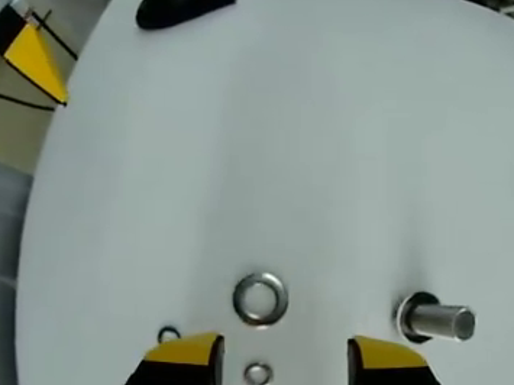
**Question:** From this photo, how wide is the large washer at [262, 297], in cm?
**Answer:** Somewhere near 3.6 cm.

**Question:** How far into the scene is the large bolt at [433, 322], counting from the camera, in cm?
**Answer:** I'd say 14.4 cm.

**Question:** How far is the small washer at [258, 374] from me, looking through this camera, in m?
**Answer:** It's 0.181 m away.

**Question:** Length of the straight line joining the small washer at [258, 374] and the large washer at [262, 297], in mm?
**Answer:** Approximately 53 mm.

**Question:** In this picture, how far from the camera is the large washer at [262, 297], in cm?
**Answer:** That's 19.5 cm.

